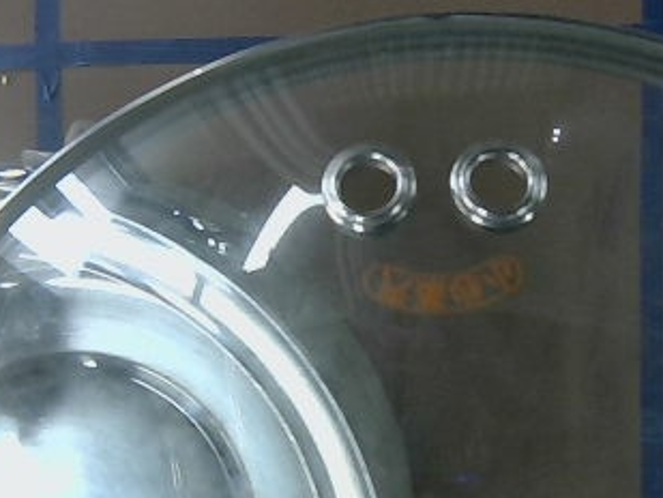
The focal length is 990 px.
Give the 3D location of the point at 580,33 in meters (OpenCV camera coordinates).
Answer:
(0.048, -0.041, 0.191)

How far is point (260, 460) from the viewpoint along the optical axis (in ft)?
0.884

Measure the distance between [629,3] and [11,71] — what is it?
24.8 cm

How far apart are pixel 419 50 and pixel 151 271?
0.245 ft

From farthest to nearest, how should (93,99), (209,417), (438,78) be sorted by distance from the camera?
(93,99)
(209,417)
(438,78)

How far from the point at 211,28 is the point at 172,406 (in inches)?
7.93

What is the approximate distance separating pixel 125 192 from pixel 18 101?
8.98 inches

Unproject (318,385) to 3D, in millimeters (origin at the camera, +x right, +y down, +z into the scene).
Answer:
(-3, 35, 255)

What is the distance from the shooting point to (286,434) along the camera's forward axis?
0.265 m

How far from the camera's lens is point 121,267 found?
0.215m

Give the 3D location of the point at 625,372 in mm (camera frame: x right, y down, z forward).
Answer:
(103, 43, 340)

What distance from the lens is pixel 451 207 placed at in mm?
225

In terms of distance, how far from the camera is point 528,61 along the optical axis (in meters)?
0.197

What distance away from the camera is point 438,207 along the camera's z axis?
22.5cm

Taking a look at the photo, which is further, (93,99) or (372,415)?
(93,99)

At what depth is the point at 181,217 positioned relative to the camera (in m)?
0.214

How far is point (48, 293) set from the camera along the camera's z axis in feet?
0.688

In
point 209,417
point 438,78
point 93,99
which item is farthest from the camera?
point 93,99

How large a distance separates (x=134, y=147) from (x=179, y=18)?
21.9cm

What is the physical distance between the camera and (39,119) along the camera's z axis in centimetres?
41.3

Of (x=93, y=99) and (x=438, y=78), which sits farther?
(x=93, y=99)
